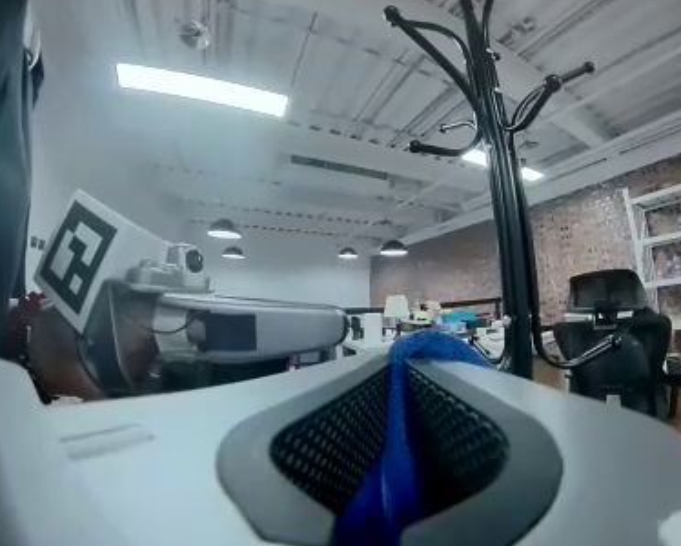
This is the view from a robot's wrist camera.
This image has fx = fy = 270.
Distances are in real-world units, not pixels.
Query: So how far is pixel <244, 101> from pixel <443, 111>?
Result: Around 1.95 metres, point to point.
Query: So how far is pixel <390, 188> from pixel <616, 237>?
Result: Around 3.17 metres, point to point.
Query: So how far is pixel <521, 346> from pixel <556, 186>?
Result: Around 4.03 metres, point to point.
Query: Can you tell how far pixel <521, 346> is from the camera?
Result: Roughly 0.31 metres.
